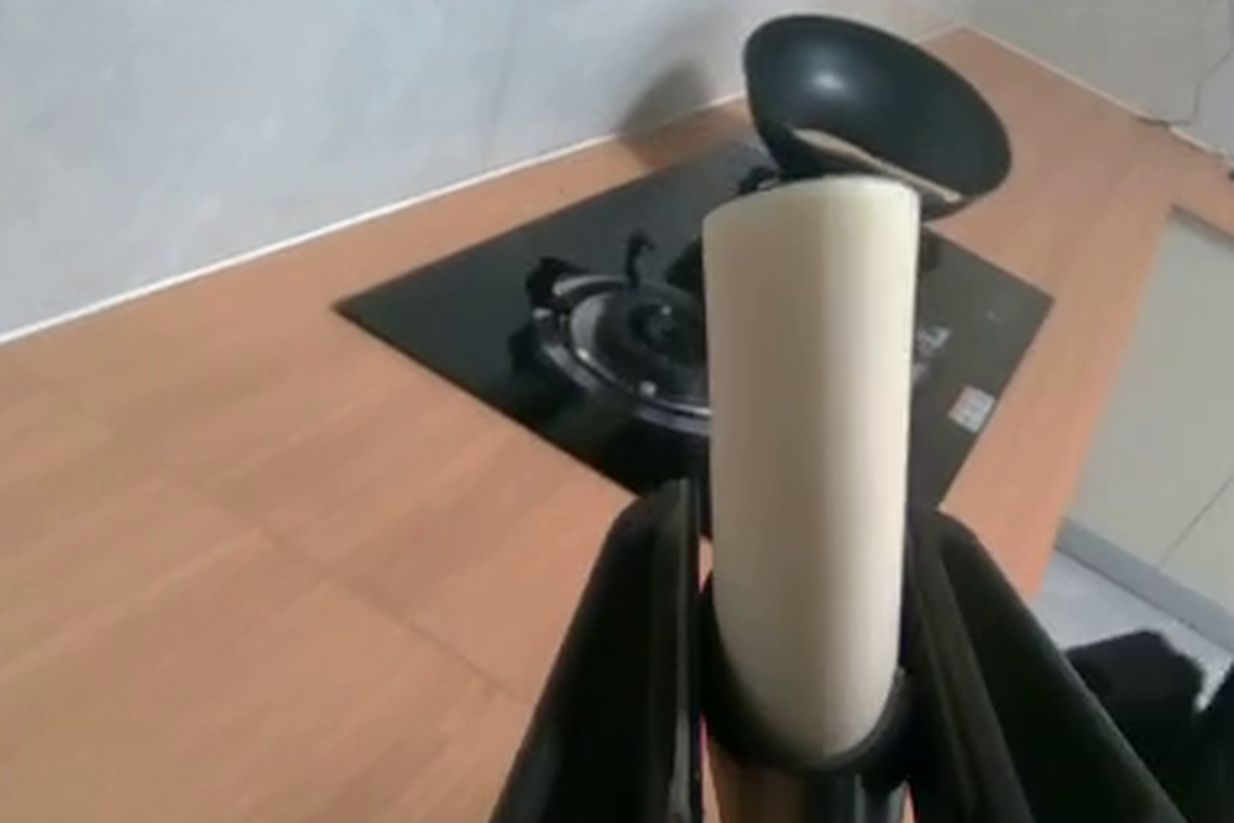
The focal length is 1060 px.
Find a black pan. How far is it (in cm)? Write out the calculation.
Location: (879, 105)
Endpoints: (746, 79), (1011, 153)
Apparent span = sqrt((1011 - 746)^2 + (153 - 79)^2) = 275 px
Physical span ≈ 27.4 cm
Depth = focal length * physical span / apparent span = 1060 * 27.4 / 275 = 105.6 cm
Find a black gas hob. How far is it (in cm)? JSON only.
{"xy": [623, 309], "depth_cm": 75.9}
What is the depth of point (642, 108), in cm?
105.9
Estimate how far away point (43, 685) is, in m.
0.423
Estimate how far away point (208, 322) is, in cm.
62.0
